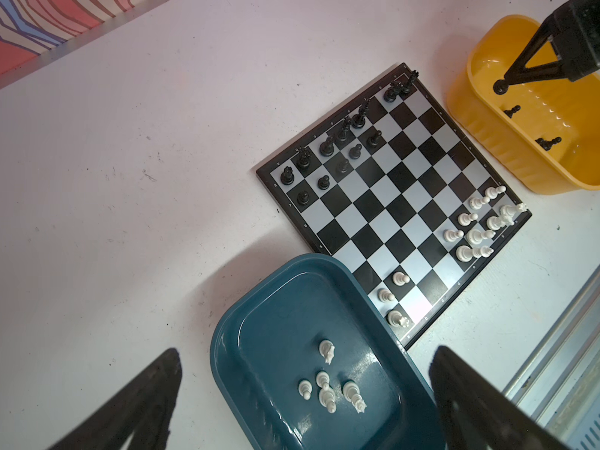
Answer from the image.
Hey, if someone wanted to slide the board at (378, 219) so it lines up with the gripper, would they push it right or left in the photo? Left.
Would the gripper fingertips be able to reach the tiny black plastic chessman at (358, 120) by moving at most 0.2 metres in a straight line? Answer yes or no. No.
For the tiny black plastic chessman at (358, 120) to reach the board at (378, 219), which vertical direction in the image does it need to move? Down.
